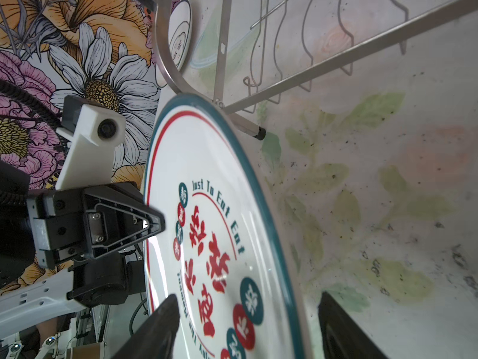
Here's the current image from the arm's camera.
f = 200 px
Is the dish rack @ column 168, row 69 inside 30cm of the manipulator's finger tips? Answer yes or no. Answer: yes
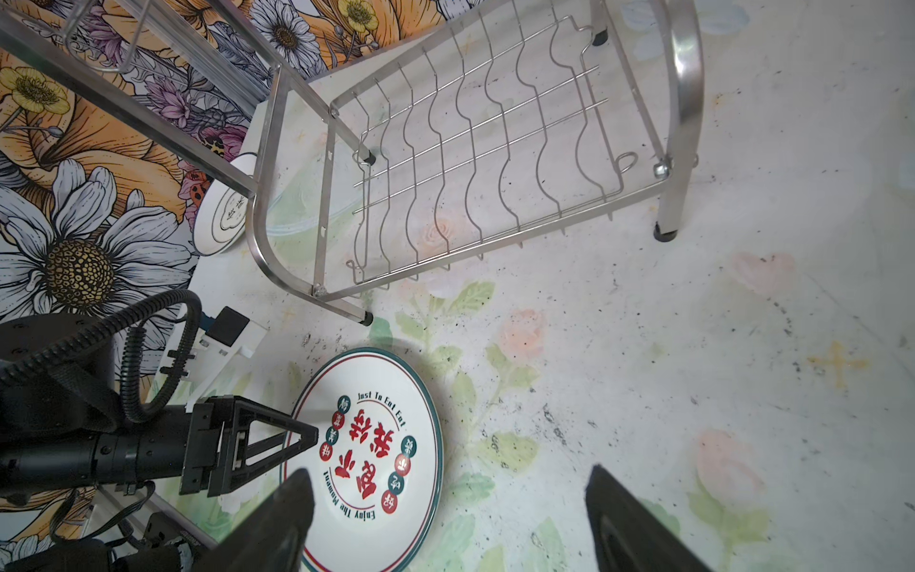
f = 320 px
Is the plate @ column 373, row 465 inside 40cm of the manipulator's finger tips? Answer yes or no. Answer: yes
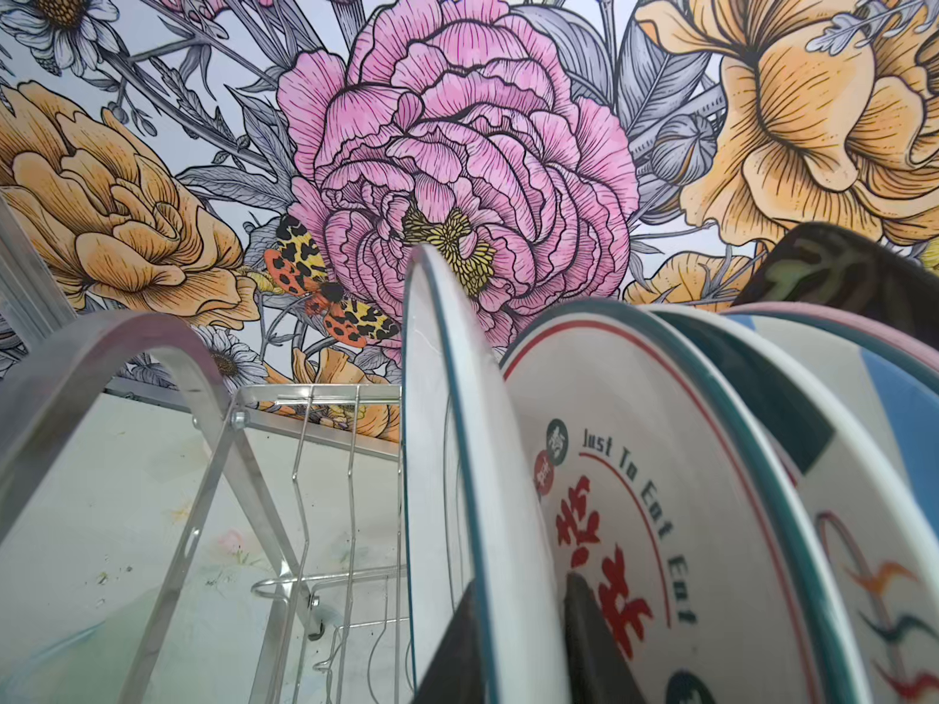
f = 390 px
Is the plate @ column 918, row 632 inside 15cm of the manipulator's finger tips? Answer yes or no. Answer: yes
